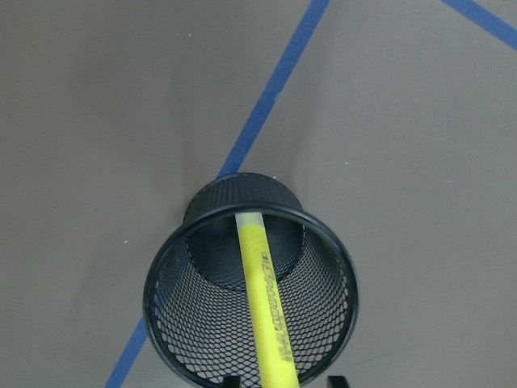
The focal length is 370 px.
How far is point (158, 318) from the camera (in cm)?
16.1
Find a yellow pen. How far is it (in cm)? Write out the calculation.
Position in the image: (266, 316)
Opposite edges: (249, 303), (279, 298)
Span in pixels = sqrt((279 - 249)^2 + (303 - 298)^2) = 30 px
Actual span ≈ 1.4 cm
Depth = focal length * actual span / span in pixels = 370 * 1.4 / 30 = 17.3 cm
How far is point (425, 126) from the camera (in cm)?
24.2
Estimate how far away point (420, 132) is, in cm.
24.3
